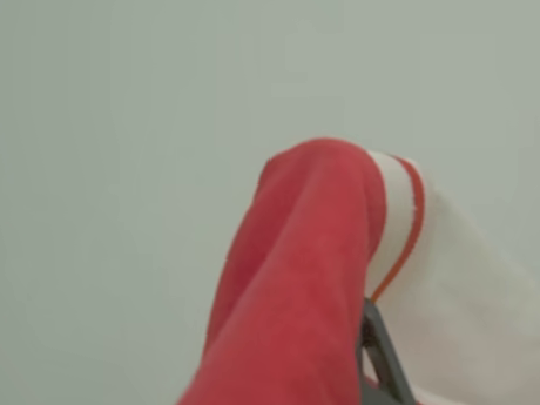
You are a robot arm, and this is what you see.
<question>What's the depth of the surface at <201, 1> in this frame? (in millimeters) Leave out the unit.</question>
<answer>646</answer>
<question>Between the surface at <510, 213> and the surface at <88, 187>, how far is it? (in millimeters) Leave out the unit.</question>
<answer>451</answer>
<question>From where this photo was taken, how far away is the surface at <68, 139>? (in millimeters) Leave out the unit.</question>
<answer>683</answer>
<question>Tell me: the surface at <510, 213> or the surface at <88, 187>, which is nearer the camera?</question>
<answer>surface at <510, 213></answer>
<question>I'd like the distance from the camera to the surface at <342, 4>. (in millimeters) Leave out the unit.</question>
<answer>597</answer>
